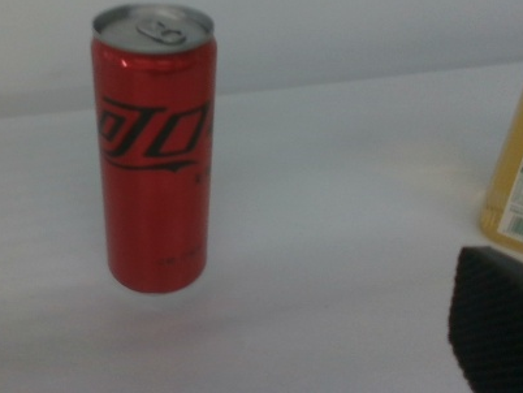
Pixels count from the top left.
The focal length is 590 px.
the red can seen at column 152, row 46 maximum length	14.5 cm
gripper opening for the red can seen at column 152, row 46	5.1 cm
